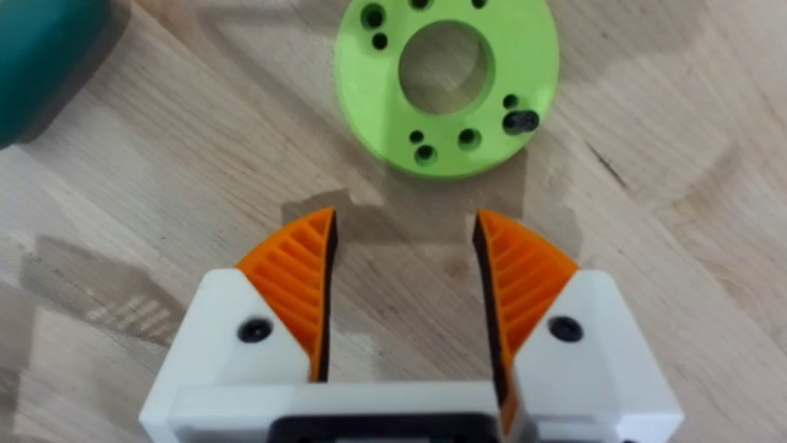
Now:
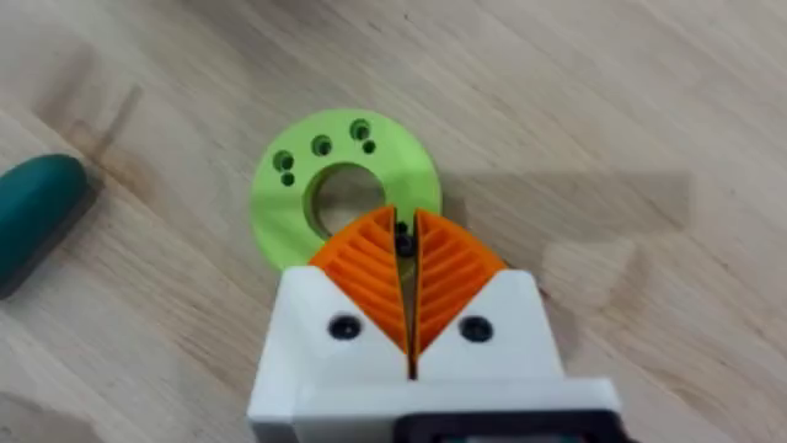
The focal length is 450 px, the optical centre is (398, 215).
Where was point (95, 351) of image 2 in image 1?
[142, 205]
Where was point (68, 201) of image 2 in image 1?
[93, 34]
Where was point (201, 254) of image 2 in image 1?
[255, 110]
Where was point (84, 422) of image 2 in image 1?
[139, 271]
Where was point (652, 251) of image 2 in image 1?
[746, 150]
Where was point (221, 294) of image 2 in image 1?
[280, 157]
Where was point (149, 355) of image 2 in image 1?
[202, 213]
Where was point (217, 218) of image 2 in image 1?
[273, 69]
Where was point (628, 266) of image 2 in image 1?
[717, 163]
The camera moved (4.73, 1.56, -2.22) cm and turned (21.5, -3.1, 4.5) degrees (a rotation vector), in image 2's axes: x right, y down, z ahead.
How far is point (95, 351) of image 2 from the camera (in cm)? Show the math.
In image 1: (142, 205)
Lens distortion: small
Corrected for the turn = (142, 205) rotated by (-21.5, 3.1, -4.5) degrees = (163, 399)
Shift in x = 163 - 95 = 68 px
Pixels from centre = 163 - 398 = -235 px
Depth = (focal length * move right - pixels from centre * move ahead) / shift = (450 * 4.73 - (-235) * (-2.22)) / 68 = (2128.5 - 521.7) / 68 = 1606.8 / 68 = 23.6 cm
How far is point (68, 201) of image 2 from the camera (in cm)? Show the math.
In image 1: (93, 34)
Lens distortion: small
Corrected for the turn = (93, 34) rotated by (-21.5, 3.1, -4.5) degrees = (139, 235)
Shift in x = 139 - 68 = 71 px
Pixels from centre = 139 - 398 = -259 px
Depth = (focal length * move right - pixels from centre * move ahead) / shift = (450 * 4.73 - (-259) * (-2.22)) / 71 = (2128.5 - 574.98) / 71 = 1553.52 / 71 = 21.9 cm
